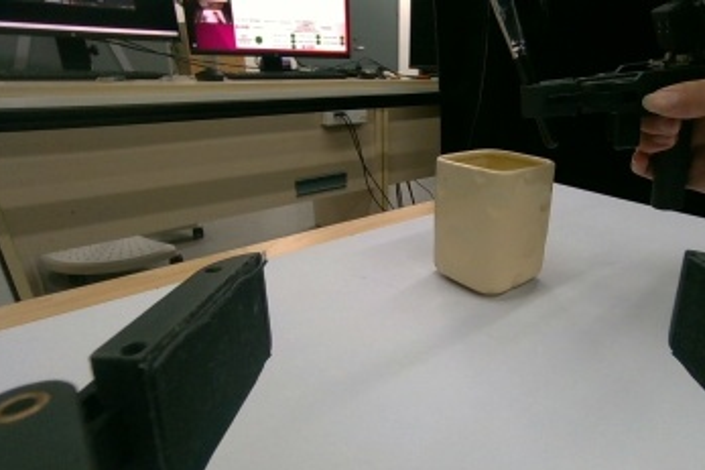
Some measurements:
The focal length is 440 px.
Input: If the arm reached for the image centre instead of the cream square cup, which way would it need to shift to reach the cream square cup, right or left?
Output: Right.
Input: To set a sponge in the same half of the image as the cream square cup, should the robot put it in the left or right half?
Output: Right.
